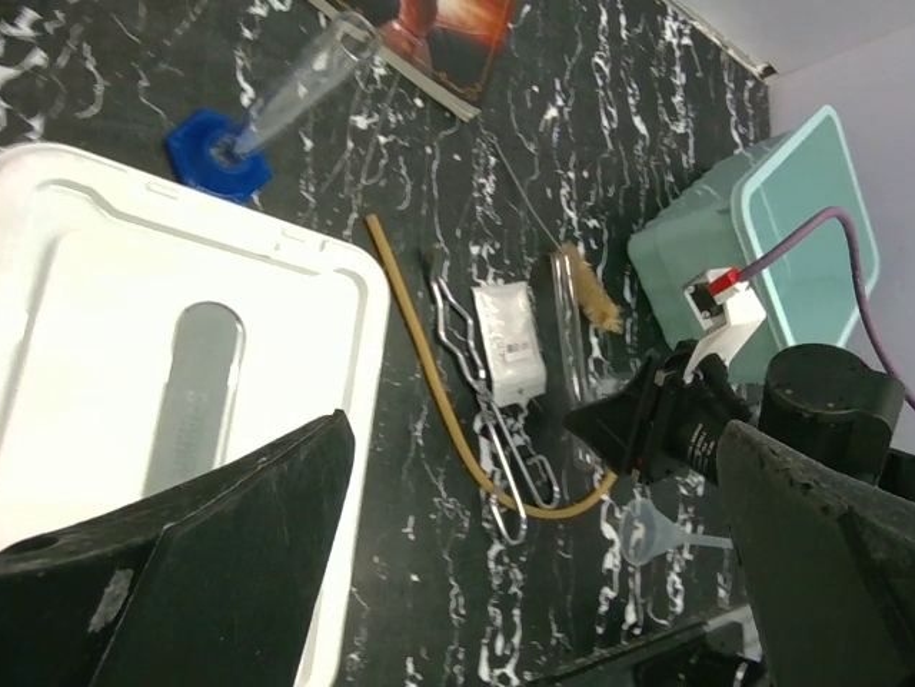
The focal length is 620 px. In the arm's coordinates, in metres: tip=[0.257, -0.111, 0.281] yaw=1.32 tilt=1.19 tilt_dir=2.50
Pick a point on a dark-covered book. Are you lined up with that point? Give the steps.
Dark-covered book: at (442, 35)
Where the gripper would land if lowered straight down: (207, 432)
Gap right in the image ≈ 0.140 m
Gap up in the image ≈ 0.304 m
Image right, in the arm's axes = (cos(yaw), sin(yaw)) = (cos(1.32), sin(1.32)) = (0.248, 0.969)
Image up, in the arm's axes = (-sin(yaw), cos(yaw)) = (-0.969, 0.248)
Move = gap right × image right + gap up × image up = 0.140 × (0.248, 0.969) + 0.304 × (-0.969, 0.248) = (-0.260, 0.211) m
New position = tip + move = (0.257, -0.111) + (-0.260, 0.211) = (-0.003, 0.100) m
Distance to move = √((-0.260)² + 0.211²) = 0.335 m
Lined up (within 0.02 m)? 0.335 ≥ 0.02, so no
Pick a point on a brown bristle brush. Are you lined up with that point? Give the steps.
Brown bristle brush: at (598, 307)
Where the gripper would land if lowered straight down: (207, 432)
Gap right in the image ≈ 0.315 m
Gap up in the image ≈ 0.119 m
Image right, in the arm's axes = (cos(yaw), sin(yaw)) = (cos(1.32), sin(1.32)) = (0.248, 0.969)
Image up, in the arm's axes = (-sin(yaw), cos(yaw)) = (-0.969, 0.248)
Move = gap right × image right + gap up × image up = 0.315 × (0.248, 0.969) + 0.119 × (-0.969, 0.248) = (-0.037, 0.335) m
New position = tip + move = (0.257, -0.111) + (-0.037, 0.335) = (0.220, 0.224) m
Distance to move = √((-0.037)² + 0.335²) = 0.337 m
Lined up (within 0.02 m)? 0.337 ≥ 0.02, so no
